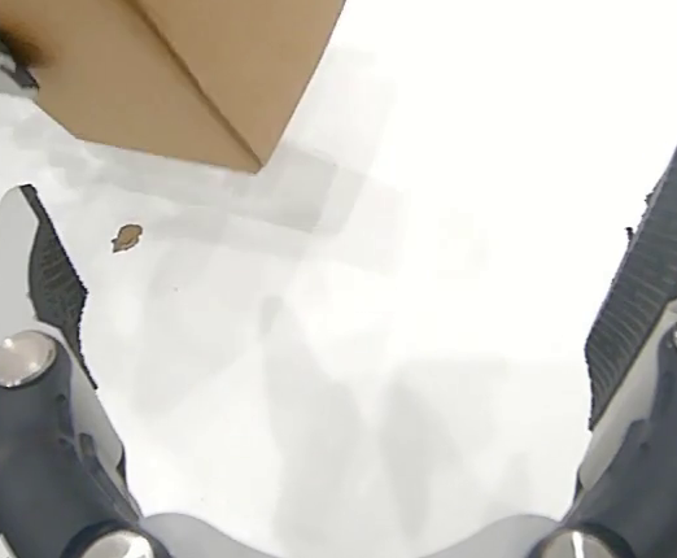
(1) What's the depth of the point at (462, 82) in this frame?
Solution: About 25.8 cm
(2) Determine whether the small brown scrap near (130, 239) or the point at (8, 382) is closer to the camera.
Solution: The point at (8, 382)
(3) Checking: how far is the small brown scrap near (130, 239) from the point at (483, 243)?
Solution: About 14.0 cm
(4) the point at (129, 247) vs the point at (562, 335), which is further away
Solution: The point at (129, 247)
